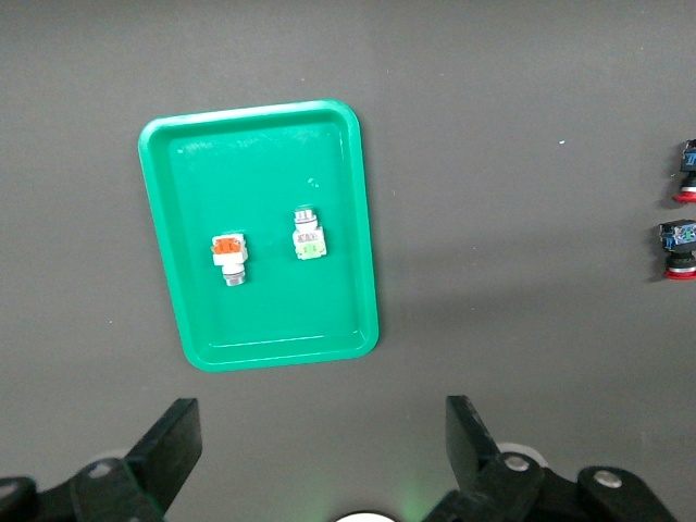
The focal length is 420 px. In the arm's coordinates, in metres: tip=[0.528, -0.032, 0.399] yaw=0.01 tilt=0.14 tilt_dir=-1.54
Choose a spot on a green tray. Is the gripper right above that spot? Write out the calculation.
Green tray: at (272, 151)
Spot straight below the gripper: (342, 243)
Gap right in the picture ≈ -0.085 m
Gap up in the picture ≈ 0.120 m
Picture right, in the arm's axes = (cos(yaw), sin(yaw)) = (cos(0.01), sin(0.01)) = (1.000, 0.010)
Picture up, in the arm's axes = (-sin(yaw), cos(yaw)) = (-0.010, 1.000)
Move = gap right * picture right + gap up * picture up = -0.085 * (1.000, 0.010) + 0.120 * (-0.010, 1.000) = (-0.086, 0.119) m
New position = tip + move = (0.528, -0.032) + (-0.086, 0.119) = (0.442, 0.087) m
Distance to move = sqrt((-0.086)^2 + 0.119^2) = 0.147 m
Lined up (within 0.02 m)? 0.147 >= 0.02, so no
